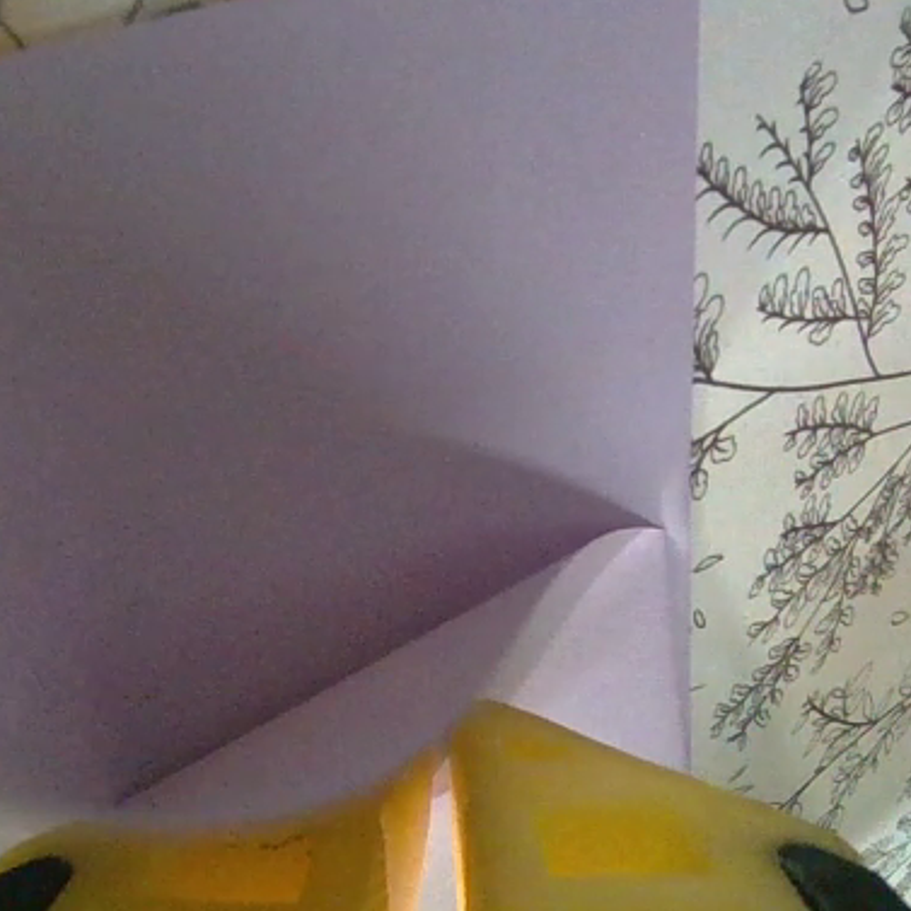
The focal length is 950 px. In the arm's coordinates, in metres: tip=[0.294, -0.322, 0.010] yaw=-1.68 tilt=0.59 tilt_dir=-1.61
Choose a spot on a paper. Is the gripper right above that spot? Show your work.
Paper: at (95, 390)
Spot straight below the gripper: (420, 749)
Offset right in the picture ≈ -0.026 m
Offset up in the picture ≈ 0.046 m
Picture right, in the arm's axes = (cos(yaw), sin(yaw)) = (cos(-1.68), sin(-1.68)) = (-0.109, -0.994)
Picture up, in the arm's axes = (-sin(yaw), cos(yaw)) = (0.994, -0.109)
Move = offset right · picture right + offset up · picture up = -0.026 · (-0.109, -0.994) + 0.046 · (0.994, -0.109) = (0.049, 0.021) m
New position = tip + move = (0.294, -0.322) + (0.049, 0.021) = (0.343, -0.301) m
Length of the move = √(0.049² + 0.021²) = 0.053 m
Lined up (within 0.02 m)? 0.053 ≥ 0.02, so no
